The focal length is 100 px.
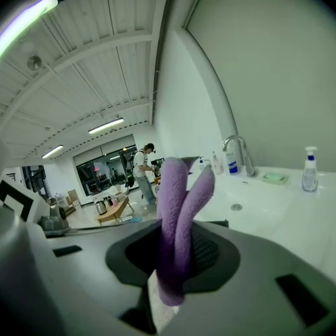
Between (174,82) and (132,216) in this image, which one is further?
(132,216)

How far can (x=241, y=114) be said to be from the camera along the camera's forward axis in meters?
0.621

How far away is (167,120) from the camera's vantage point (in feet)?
6.823

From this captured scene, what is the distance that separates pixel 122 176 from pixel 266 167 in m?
4.558

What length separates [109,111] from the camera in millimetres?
2415

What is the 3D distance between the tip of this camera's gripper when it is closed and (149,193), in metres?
2.326

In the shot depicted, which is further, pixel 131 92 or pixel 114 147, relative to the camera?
pixel 114 147

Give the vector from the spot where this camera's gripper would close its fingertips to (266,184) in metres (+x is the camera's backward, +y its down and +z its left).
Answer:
(-0.239, 0.020, -0.463)

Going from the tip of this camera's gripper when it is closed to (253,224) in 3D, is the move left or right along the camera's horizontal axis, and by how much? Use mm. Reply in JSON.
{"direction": "right", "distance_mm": 373}

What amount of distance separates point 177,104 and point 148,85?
4.913 feet

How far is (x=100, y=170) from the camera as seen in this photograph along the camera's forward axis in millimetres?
4011

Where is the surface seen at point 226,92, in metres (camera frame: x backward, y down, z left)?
(-0.657, -0.664, -0.494)

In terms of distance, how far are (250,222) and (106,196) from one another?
4.936 metres

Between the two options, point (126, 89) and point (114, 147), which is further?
point (114, 147)

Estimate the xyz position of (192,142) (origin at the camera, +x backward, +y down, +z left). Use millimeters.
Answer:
(-1258, -342, -320)

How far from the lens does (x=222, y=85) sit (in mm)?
656

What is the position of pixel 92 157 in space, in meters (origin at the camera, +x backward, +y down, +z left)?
(-3.954, -0.495, 3.387)

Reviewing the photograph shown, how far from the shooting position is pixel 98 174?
4017 mm

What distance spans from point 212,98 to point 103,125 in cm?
304.4

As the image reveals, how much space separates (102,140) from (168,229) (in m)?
4.904

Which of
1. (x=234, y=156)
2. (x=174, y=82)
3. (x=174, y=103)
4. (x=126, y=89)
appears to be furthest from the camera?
(x=126, y=89)

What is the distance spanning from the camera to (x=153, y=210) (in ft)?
6.815

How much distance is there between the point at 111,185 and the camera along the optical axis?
4131mm

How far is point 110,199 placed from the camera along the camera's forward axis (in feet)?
5.933

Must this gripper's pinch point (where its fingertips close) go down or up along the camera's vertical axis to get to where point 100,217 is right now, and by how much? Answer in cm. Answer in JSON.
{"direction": "down", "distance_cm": 73.7}

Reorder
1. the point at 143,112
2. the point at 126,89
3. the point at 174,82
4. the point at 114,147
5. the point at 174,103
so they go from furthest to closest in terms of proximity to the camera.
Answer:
the point at 114,147 > the point at 143,112 > the point at 126,89 > the point at 174,103 > the point at 174,82

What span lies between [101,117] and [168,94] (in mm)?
2057
